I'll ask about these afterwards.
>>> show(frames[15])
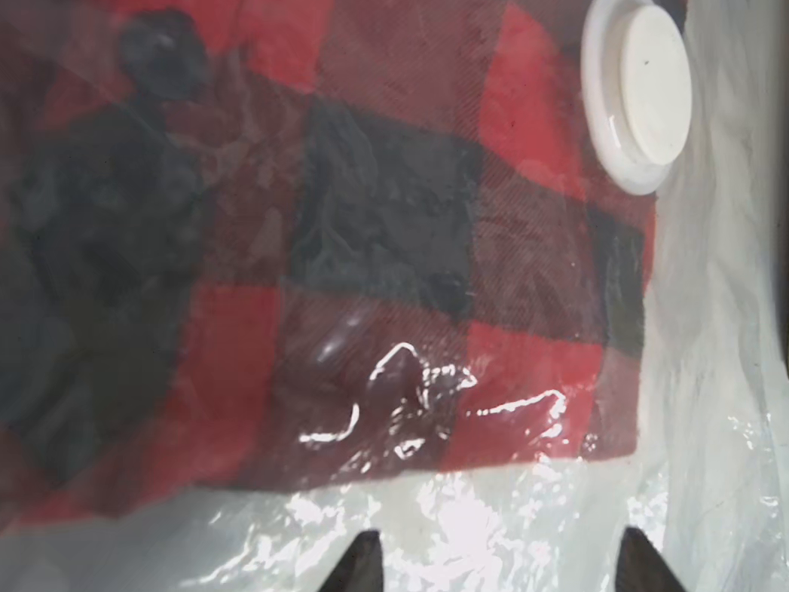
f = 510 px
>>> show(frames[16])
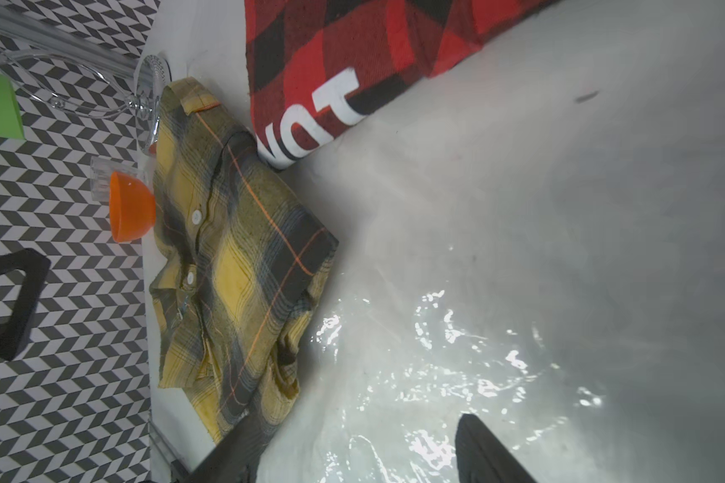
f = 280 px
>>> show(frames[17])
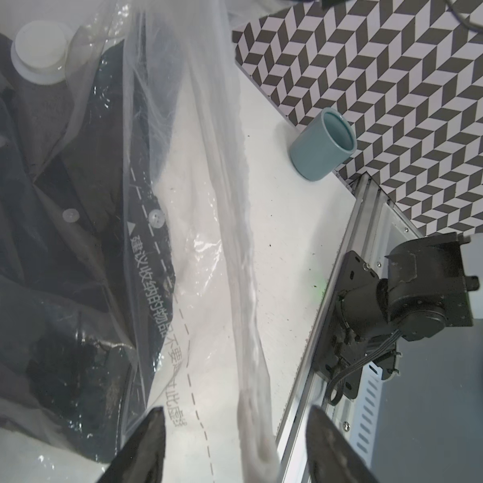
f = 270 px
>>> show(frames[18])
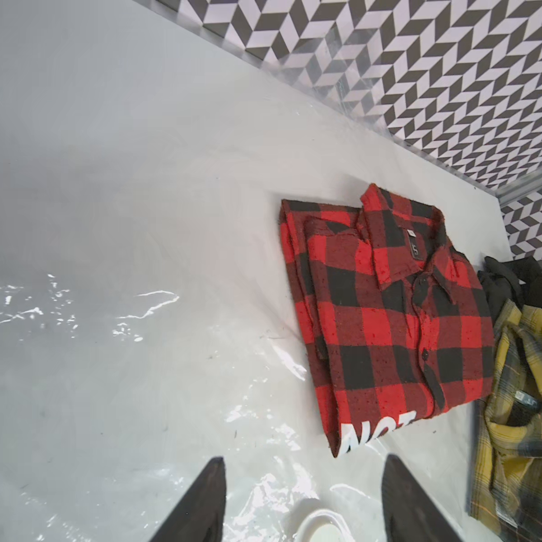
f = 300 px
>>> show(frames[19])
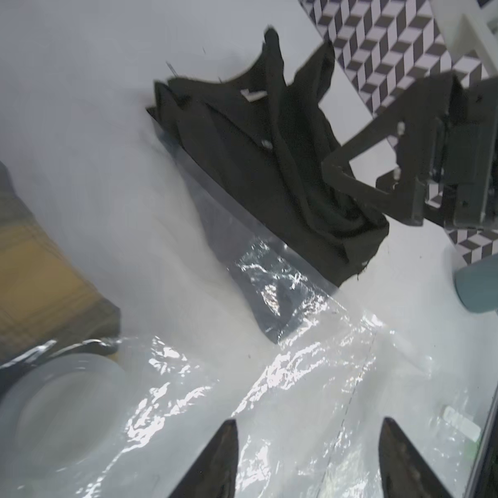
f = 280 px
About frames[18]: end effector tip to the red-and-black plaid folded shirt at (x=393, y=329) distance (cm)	25.2
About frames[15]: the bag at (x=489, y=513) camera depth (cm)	15.5
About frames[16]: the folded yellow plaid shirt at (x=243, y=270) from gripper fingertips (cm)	13.2
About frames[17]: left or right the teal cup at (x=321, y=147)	right
